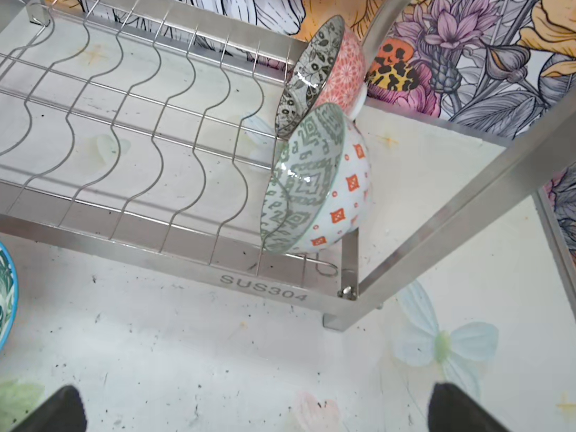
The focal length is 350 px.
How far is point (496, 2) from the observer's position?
1.386ft

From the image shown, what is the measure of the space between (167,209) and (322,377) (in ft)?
0.639

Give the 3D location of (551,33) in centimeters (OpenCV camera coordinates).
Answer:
(31.3, -20.6, 44.9)

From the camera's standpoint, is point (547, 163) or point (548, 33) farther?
point (548, 33)

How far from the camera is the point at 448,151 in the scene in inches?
19.37

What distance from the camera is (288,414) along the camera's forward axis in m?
0.276

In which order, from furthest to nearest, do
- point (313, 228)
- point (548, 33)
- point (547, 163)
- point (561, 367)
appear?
point (548, 33)
point (561, 367)
point (313, 228)
point (547, 163)

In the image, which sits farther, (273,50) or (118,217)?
(273,50)

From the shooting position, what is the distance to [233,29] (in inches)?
15.52

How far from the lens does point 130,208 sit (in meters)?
0.317

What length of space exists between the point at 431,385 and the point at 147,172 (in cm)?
31.8

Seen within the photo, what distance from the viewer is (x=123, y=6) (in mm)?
379

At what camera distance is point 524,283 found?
1.358 feet

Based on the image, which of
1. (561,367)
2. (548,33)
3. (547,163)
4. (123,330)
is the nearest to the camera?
(547,163)

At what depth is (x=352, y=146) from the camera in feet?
0.778

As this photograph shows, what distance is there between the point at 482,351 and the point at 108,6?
0.518m

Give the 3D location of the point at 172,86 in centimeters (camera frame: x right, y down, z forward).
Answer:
(-14.0, -14.4, 40.6)

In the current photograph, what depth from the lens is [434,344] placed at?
34.4cm

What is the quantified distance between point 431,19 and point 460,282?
11.57 inches

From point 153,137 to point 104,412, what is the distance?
23.7 centimetres

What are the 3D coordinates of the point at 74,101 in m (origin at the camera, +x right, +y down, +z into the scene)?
(-0.227, -0.113, 0.350)

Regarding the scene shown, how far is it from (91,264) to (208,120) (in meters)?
0.193

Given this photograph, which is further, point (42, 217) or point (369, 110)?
point (369, 110)
